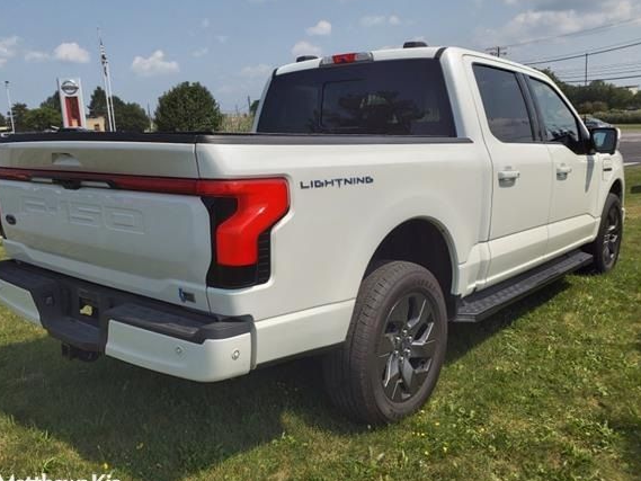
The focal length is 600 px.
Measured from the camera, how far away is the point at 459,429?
3.10 metres

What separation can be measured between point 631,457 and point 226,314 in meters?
2.05

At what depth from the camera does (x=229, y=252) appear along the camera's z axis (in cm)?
227

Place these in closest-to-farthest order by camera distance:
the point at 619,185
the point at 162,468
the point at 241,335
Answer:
the point at 241,335
the point at 162,468
the point at 619,185

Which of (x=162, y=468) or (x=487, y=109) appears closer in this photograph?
(x=162, y=468)

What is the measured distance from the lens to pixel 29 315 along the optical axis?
3.12 m

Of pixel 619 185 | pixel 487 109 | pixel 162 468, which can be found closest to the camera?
pixel 162 468

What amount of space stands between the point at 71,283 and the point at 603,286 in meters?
4.57

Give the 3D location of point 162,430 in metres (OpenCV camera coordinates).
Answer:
(-0.83, 1.00, 3.12)

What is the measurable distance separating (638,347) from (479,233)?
153 centimetres

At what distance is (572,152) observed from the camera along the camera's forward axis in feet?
15.7

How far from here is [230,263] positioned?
7.48 feet

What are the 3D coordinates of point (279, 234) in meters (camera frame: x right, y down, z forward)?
(-0.16, -0.02, 2.38)

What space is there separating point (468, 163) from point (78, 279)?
7.30 ft

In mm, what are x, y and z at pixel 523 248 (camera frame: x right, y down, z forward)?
(1397, 54, 4131)

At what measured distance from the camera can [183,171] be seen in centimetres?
232

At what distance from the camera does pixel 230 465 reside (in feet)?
9.27

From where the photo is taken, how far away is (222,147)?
224 cm

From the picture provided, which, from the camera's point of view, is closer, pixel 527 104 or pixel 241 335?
pixel 241 335

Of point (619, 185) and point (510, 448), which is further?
point (619, 185)

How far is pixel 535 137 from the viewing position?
14.3ft

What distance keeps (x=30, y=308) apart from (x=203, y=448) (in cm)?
116

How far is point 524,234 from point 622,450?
1.62 m
